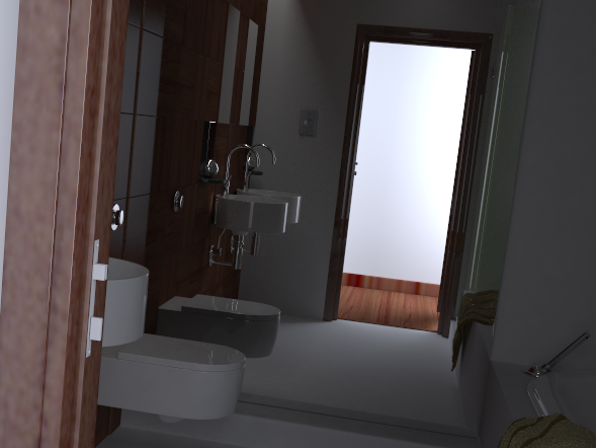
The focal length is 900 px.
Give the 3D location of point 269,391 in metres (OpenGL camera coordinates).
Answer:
(-0.12, -0.70, -3.71)

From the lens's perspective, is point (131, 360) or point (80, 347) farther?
point (131, 360)

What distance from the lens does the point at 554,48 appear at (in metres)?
3.49

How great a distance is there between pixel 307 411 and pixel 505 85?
1.50 metres

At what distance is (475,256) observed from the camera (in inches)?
140

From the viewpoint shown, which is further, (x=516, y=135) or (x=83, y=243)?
(x=516, y=135)

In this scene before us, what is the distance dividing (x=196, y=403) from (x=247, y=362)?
623 mm

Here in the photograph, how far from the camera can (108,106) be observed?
99cm

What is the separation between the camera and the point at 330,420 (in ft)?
12.0

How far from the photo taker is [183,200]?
12.1 ft

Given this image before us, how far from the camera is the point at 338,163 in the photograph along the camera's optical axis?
3.60 metres

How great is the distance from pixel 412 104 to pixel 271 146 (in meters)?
0.57

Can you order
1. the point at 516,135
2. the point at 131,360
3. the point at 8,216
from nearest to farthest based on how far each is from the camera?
the point at 8,216
the point at 131,360
the point at 516,135

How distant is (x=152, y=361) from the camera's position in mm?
3111

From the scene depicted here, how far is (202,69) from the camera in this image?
11.9 ft

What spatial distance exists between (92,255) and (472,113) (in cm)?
272

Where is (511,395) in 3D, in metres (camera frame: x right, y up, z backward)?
(0.72, -0.59, -3.12)

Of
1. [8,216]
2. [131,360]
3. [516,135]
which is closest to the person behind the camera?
[8,216]

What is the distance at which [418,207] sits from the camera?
11.7 feet

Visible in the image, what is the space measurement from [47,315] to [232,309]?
2.74m

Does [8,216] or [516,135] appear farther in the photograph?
[516,135]

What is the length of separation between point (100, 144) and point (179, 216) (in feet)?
8.94

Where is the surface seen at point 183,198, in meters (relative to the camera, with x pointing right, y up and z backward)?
(-0.47, 0.11, -3.68)
